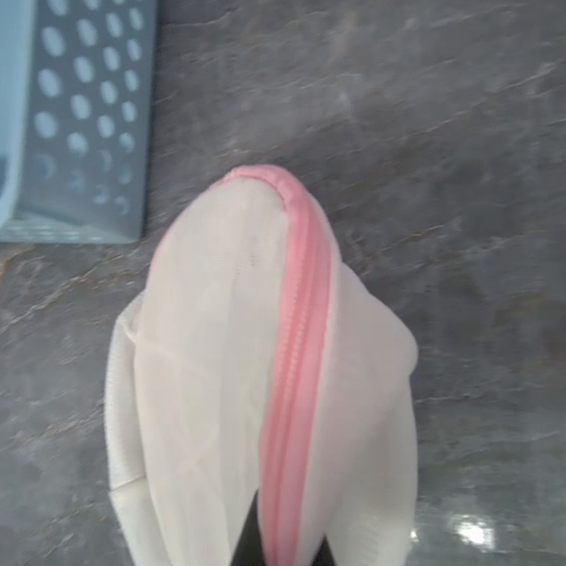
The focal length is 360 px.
From where the picture was taken, the pink zipper is about 2.5 in away.
